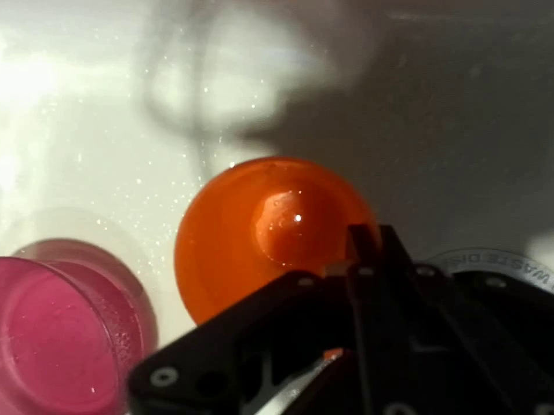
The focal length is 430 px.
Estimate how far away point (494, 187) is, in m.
0.22
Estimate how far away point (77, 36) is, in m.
0.25
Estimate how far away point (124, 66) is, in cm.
24.5
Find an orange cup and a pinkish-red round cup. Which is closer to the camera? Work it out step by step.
Orange cup: at (271, 213), depth ≈ 20.6 cm
Pinkish-red round cup: at (34, 333), depth ≈ 26.6 cm
Depths: 20.6 < 26.6
Closer to the camera: orange cup
